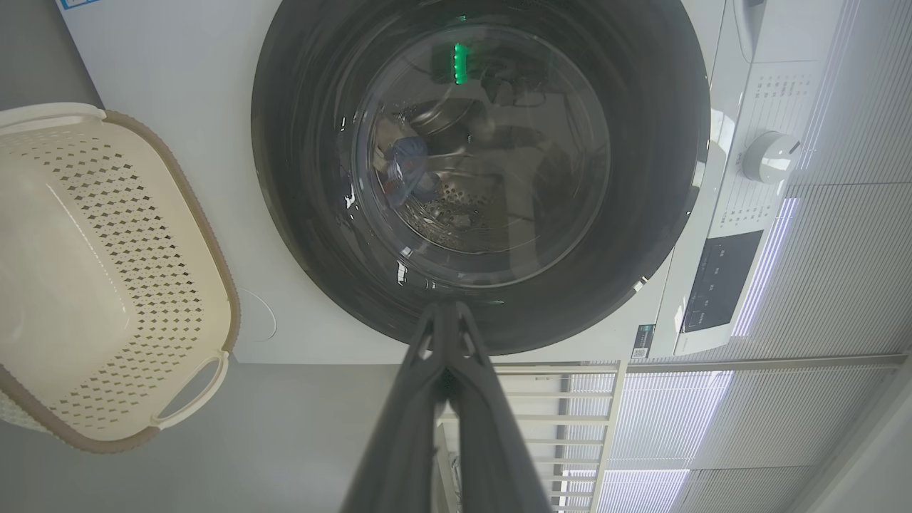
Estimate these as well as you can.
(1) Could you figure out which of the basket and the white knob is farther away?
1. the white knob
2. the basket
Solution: 2.
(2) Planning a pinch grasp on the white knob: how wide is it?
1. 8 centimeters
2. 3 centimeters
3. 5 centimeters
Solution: 3.
